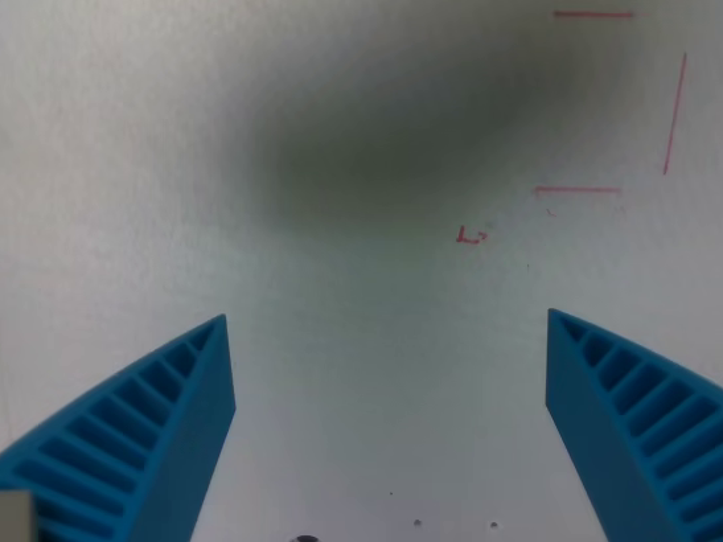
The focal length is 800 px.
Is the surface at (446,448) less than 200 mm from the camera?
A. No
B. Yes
A. No

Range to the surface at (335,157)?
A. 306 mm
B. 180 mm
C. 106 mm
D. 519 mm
A. 306 mm

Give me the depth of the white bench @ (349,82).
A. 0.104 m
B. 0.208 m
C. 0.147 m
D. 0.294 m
D. 0.294 m

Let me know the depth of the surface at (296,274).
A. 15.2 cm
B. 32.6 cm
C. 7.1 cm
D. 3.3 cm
B. 32.6 cm

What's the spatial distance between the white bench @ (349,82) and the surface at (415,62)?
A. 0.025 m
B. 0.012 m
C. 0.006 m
A. 0.025 m

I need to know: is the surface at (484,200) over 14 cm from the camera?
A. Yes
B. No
A. Yes

